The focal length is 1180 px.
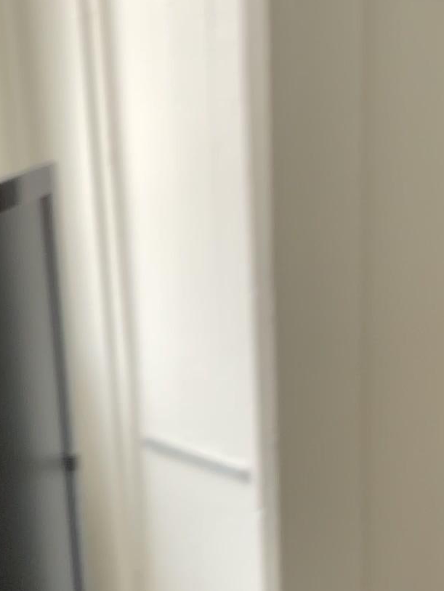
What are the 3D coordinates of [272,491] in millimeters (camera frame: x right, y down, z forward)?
(83, 321, 1906)

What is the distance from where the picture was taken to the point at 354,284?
199 centimetres

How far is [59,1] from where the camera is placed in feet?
6.47

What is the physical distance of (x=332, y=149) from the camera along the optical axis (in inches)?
74.1

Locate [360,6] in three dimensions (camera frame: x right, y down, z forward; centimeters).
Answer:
(21, -45, 191)

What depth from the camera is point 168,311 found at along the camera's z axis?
6.47ft

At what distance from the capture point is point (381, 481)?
218 cm

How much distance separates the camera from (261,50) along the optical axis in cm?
174

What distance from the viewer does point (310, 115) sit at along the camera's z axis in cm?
183

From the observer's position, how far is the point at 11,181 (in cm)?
148

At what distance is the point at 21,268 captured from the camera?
149 centimetres
